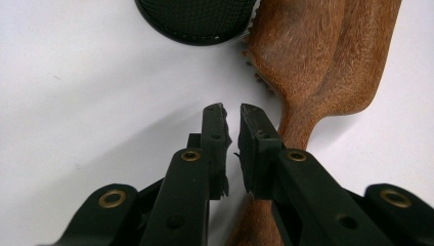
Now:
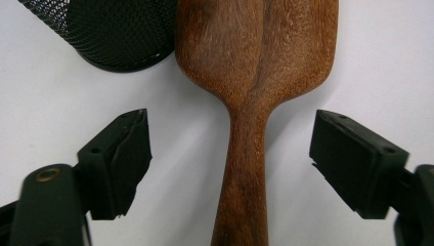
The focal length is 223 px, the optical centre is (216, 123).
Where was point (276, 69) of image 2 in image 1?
[337, 85]
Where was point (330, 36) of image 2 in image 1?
[379, 74]
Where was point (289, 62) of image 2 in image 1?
[348, 82]
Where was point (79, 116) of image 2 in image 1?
[119, 65]
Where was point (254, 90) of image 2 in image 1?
[315, 96]
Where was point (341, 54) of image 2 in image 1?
hidden
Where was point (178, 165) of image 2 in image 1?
hidden
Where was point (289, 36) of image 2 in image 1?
[353, 62]
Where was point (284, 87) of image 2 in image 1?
[338, 102]
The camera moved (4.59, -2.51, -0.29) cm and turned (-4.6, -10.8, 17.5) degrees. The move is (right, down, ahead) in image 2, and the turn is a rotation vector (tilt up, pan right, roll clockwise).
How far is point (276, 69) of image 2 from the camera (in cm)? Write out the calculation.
Same point in image 1: (337, 85)
Lens distortion: small
With the camera's turn undone = (337, 85) rotated by (4.6, 10.8, -17.5) degrees = (378, 13)
Shift in x = 378 - 276 = 102 px
Pixels from centre = 378 - 216 = 162 px
Depth = (focal length * move right - pixels from centre * move ahead) / shift = (223 * 4.59 - 162 * (-0.29)) / 102 = (1023.57 - (-46.98)) / 102 = 1070.55 / 102 = 10.5 cm
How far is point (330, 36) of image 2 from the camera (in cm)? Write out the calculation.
Same point in image 1: (379, 74)
Lens distortion: small
With the camera's turn undone = (379, 74) rotated by (4.6, 10.8, -17.5) degrees = (429, -20)
Shift in x = 429 - 330 = 99 px
Pixels from centre = 429 - 216 = 213 px
Depth = (focal length * move right - pixels from centre * move ahead) / shift = (223 * 4.59 - 213 * (-0.29)) / 99 = (1023.57 - (-61.77)) / 99 = 1085.34 / 99 = 11.0 cm
